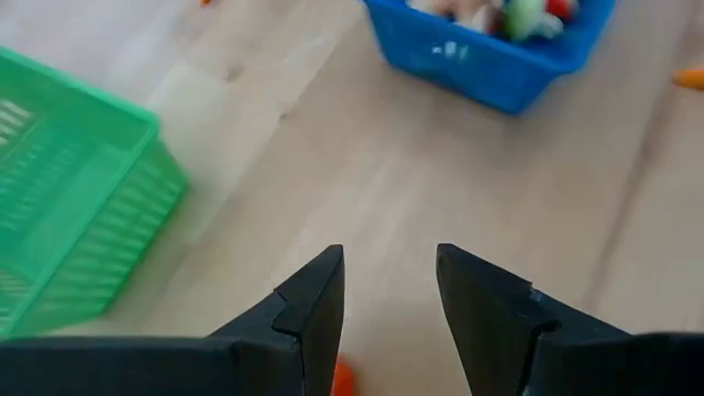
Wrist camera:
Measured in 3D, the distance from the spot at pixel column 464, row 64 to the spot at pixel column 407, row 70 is 4.7 cm.
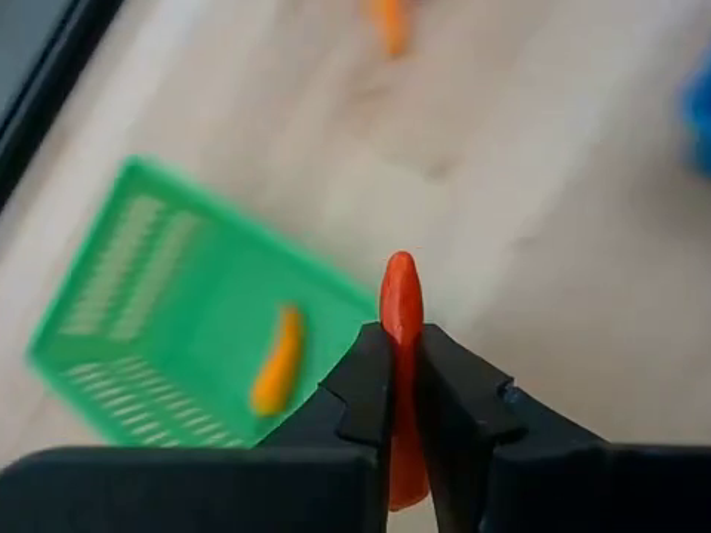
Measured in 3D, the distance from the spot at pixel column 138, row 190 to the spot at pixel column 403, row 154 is 12.7 cm.
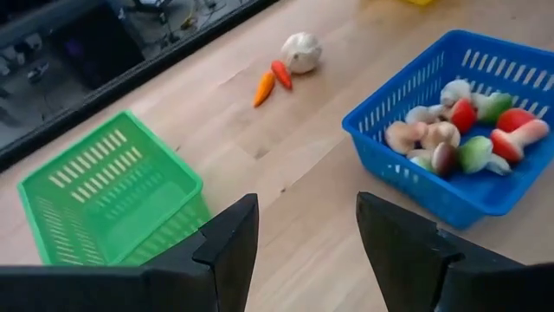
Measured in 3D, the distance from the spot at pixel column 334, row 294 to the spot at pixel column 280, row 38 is 35.4 cm.
